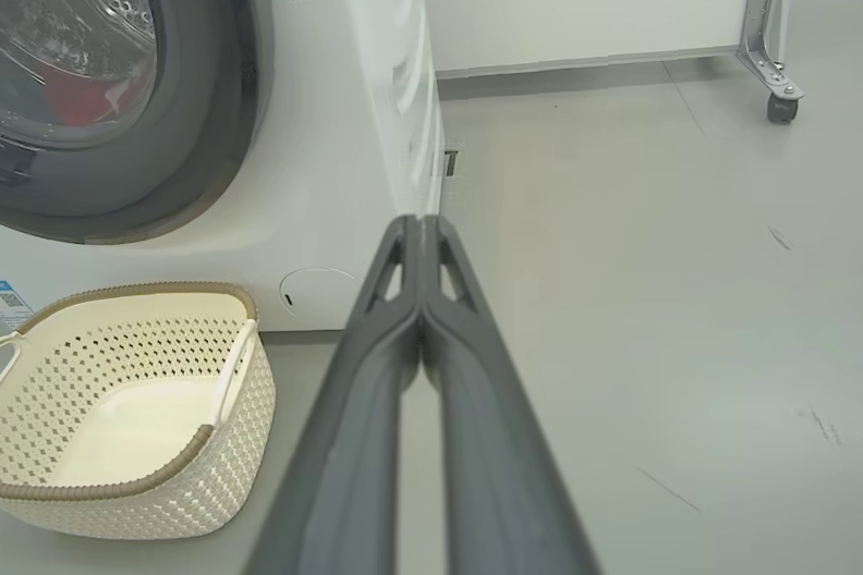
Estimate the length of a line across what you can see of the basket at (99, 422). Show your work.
Actual span ≈ 25.9 cm
Endpoints: (99, 291), (99, 537)
Apparent span = 537 - 291 = 246 px
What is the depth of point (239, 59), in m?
0.415
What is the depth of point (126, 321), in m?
0.647
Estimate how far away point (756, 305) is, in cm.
64.7
